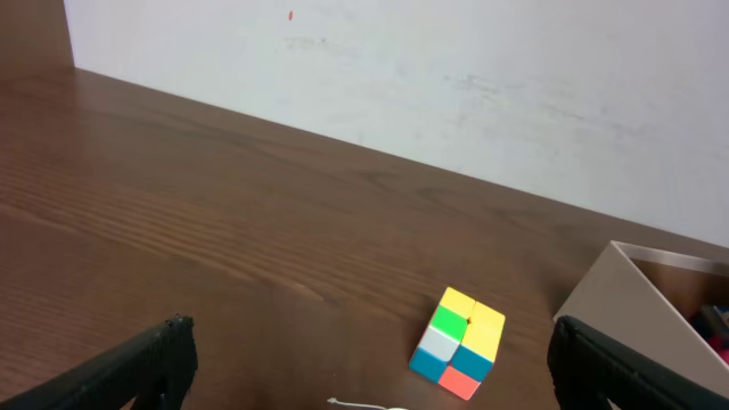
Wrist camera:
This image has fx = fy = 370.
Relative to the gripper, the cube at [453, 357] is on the right.
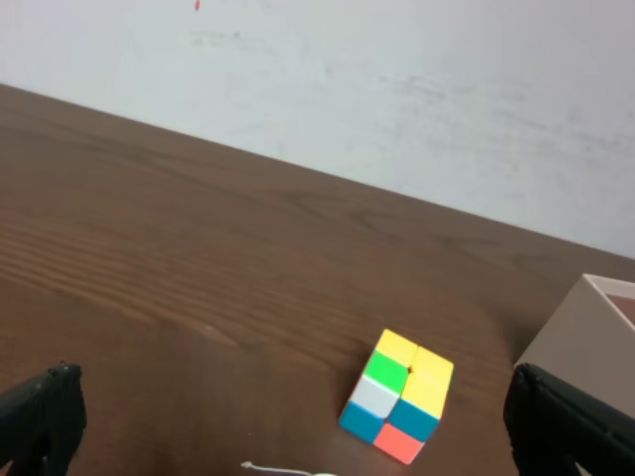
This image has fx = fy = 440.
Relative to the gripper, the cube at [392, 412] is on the right.
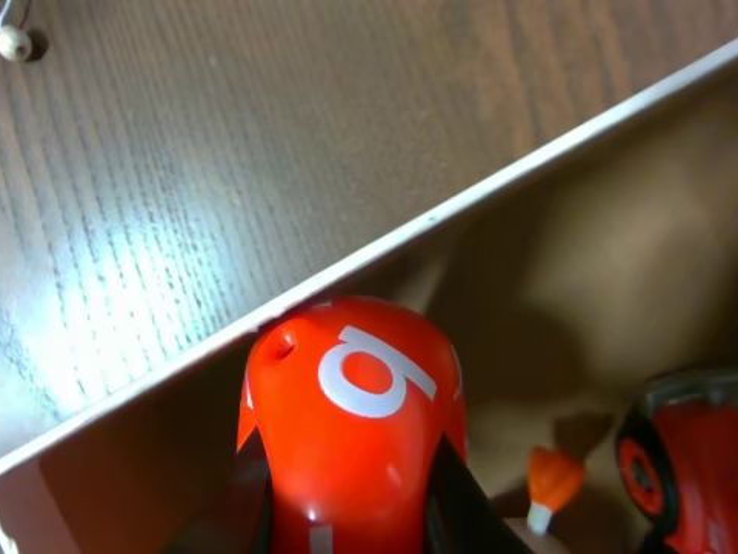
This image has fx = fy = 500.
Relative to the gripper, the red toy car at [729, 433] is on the right.
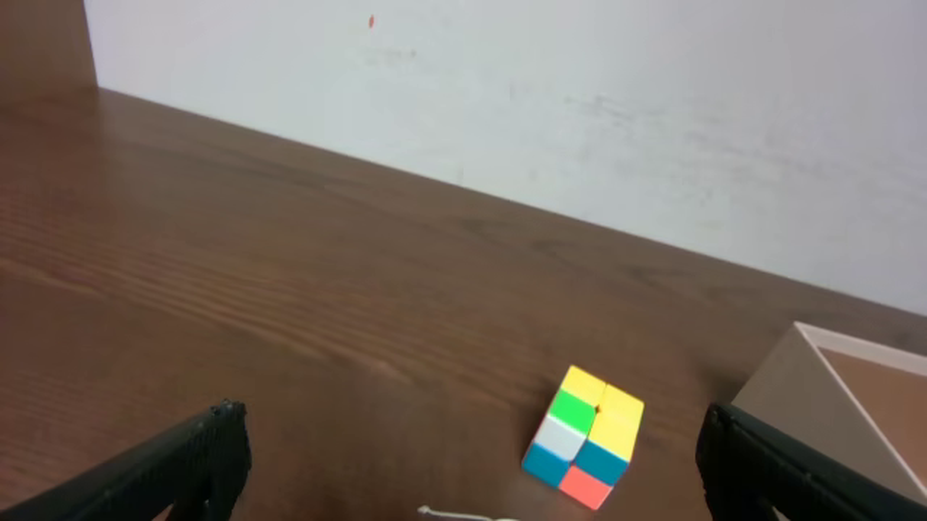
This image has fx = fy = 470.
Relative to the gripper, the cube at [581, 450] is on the right.
